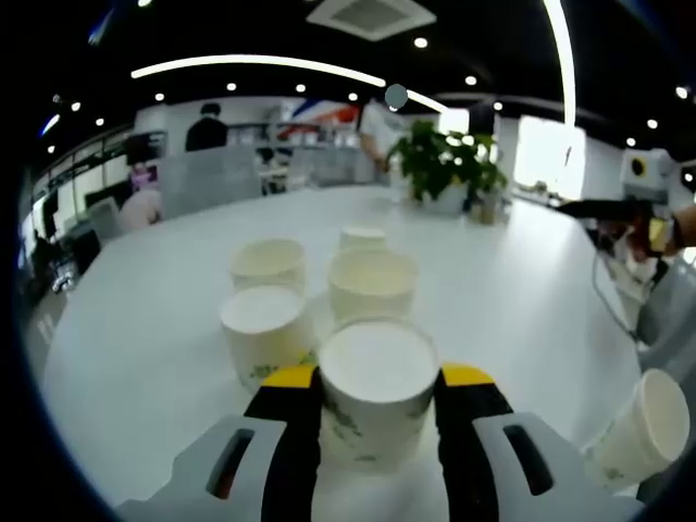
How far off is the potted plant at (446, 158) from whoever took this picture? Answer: 22.7 in
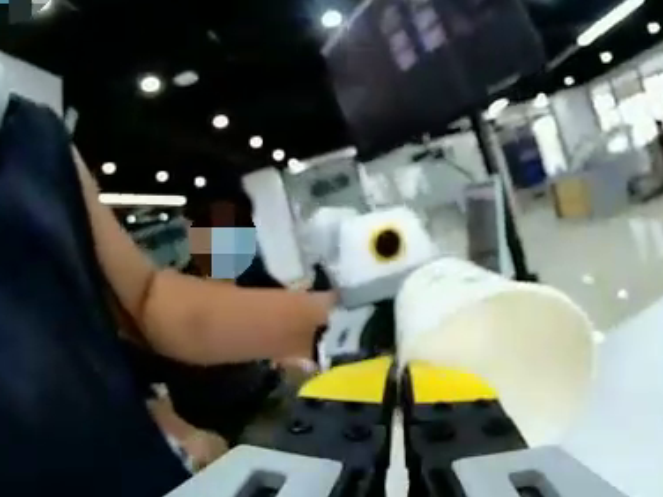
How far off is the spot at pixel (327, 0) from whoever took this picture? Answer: 95.1 in
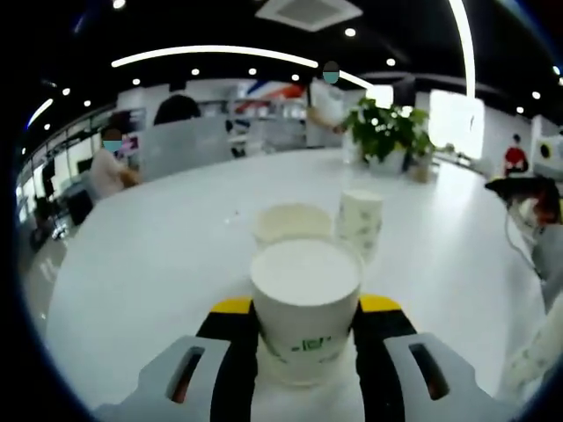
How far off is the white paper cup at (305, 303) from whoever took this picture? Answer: 2.5 in
